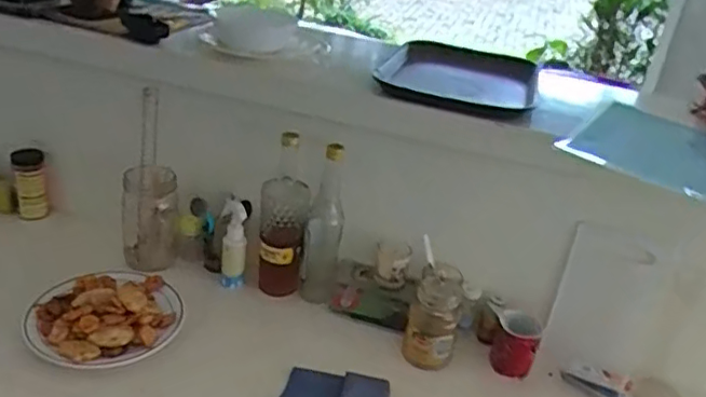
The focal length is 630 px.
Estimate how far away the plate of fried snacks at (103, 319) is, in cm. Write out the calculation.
Edge pixels: (21, 328), (184, 307)
Physical size: about 24.2 cm
Size in pixels = sqrt((184 - 21)^2 + (328 - 307)^2) = 164 px
Depth = focal length * physical size / size in pixels = 630 * 24.2 / 164 = 93.0 cm
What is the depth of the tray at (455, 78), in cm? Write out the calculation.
Edge pixels: (378, 65), (536, 95)
Physical size: about 27.7 cm
Size in pixels = sqrt((536 - 378)^2 + (95 - 65)^2) = 161 px
Depth = focal length * physical size / size in pixels = 630 * 27.7 / 161 = 108.4 cm
